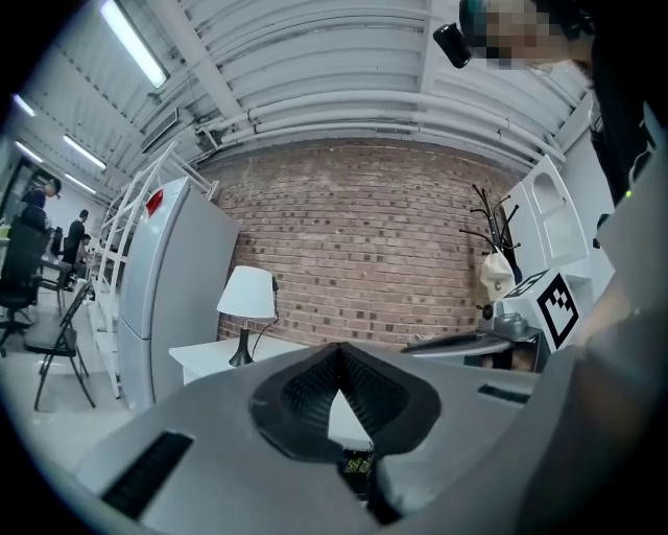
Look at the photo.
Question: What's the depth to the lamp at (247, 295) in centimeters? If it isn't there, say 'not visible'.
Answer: It's 47.8 cm away.

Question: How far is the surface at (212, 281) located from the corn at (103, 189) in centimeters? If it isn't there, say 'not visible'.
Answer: not visible

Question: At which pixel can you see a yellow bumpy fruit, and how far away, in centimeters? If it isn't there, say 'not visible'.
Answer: not visible

